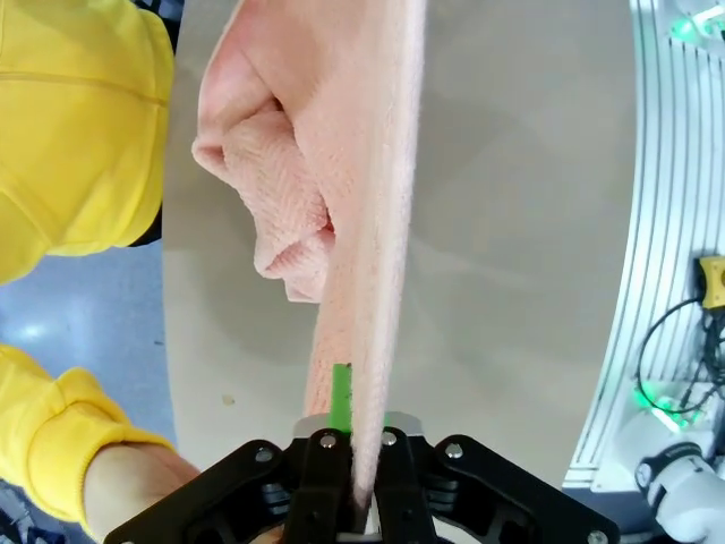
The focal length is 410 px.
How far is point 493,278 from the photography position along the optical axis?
461mm

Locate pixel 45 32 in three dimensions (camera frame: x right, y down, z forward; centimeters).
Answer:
(-32.3, -25.2, 27.2)

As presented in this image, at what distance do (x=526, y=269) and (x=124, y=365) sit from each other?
71.06 inches

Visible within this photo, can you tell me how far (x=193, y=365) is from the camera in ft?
1.813

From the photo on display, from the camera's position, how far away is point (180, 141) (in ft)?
1.610

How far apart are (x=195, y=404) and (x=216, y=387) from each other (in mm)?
56

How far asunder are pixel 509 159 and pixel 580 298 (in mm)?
187

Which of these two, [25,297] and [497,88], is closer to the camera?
[497,88]

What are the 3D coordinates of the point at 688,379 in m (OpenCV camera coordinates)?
(0.600, 0.185, 0.571)

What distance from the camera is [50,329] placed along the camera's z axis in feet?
5.605

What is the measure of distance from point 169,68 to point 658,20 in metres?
0.784

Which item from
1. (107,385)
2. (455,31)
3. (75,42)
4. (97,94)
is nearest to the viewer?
(75,42)

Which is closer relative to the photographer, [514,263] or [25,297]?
[514,263]

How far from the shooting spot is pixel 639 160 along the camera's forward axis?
1.708ft

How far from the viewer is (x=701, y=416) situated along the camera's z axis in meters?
0.511

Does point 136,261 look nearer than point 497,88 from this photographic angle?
No

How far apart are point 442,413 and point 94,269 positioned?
66.98 inches

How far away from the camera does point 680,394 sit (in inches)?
22.27

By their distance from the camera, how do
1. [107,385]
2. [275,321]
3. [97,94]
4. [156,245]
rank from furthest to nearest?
1. [107,385]
2. [156,245]
3. [275,321]
4. [97,94]

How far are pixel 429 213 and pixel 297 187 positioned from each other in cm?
16.3

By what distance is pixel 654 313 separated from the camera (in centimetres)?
56.3

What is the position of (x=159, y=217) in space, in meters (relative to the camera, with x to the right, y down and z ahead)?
(-0.307, -0.093, 0.567)

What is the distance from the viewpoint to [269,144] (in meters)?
0.377
